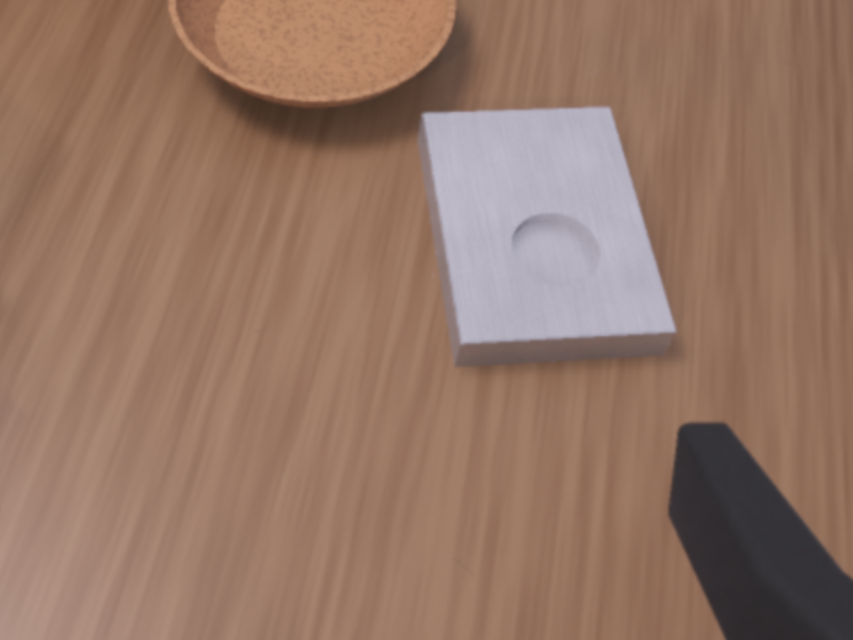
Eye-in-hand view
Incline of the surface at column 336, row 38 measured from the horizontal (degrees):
0
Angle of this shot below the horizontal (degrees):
58
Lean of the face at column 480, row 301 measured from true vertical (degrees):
90
